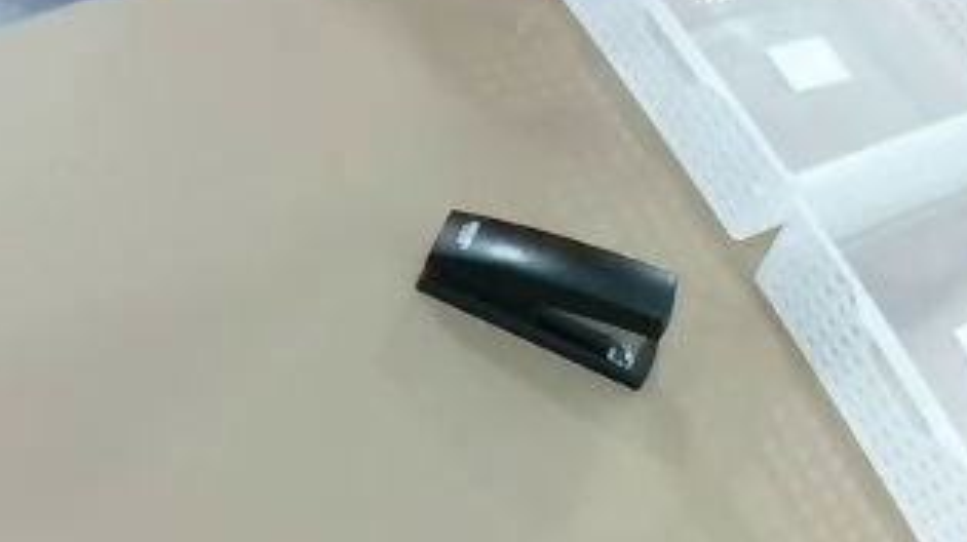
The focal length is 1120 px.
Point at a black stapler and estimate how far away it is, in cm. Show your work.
Position in the image: (592, 306)
Edge pixels: (441, 234), (659, 335)
Span in pixels = √((659 - 441)² + (335 - 234)²) = 240 px
Real span ≈ 10.9 cm
Distance from the camera = focal length · real span / span in pixels = 1120 · 10.9 / 240 = 50.9 cm
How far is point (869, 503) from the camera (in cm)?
53.3
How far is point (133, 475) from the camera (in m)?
0.474
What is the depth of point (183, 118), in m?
0.552
